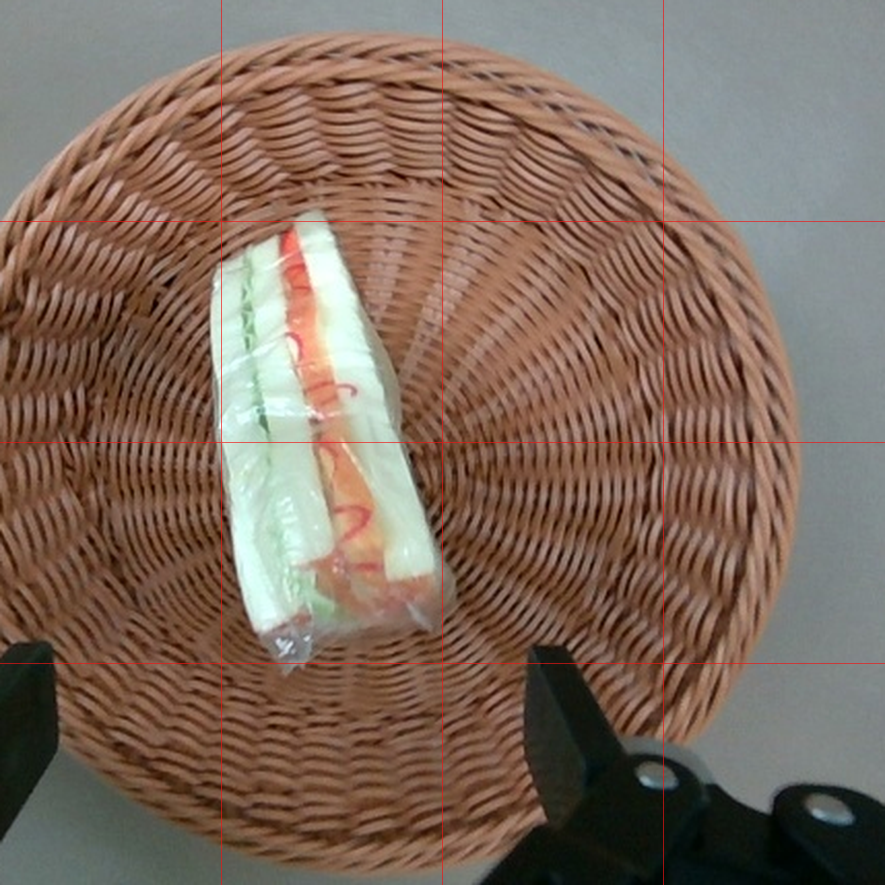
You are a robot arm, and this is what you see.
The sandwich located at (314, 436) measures 54 mm across.
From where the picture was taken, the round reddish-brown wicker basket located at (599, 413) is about 302 mm away.
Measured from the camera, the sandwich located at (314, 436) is 220 mm away.
